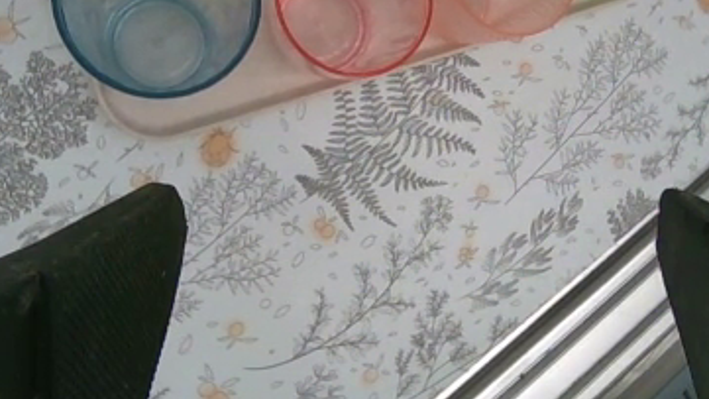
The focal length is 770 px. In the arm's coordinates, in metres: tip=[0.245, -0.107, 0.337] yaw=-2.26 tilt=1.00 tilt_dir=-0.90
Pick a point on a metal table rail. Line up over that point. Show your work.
Metal table rail: at (615, 321)
Going straight down, the gripper lands at: (256, 186)
Error right in the picture ≈ 0.250 m
Error up in the picture ≈ -0.096 m
Picture right, in the arm's axes = (cos(yaw), sin(yaw)) = (cos(-2.26), sin(-2.26)) = (-0.636, -0.772)
Picture up, in the arm's axes = (-sin(yaw), cos(yaw)) = (0.772, -0.636)
Move = error right · picture right + error up · picture up = 0.250 · (-0.636, -0.772) + (-0.096) · (0.772, -0.636) = (-0.233, -0.132) m
Goal = tip + move = (0.245, -0.107) + (-0.233, -0.132) = (0.012, -0.239) m
Distance to move = √((-0.233)² + (-0.132)²) = 0.268 m
Lined up before the move (within 0.02 m)? 0.268 ≥ 0.02, so no
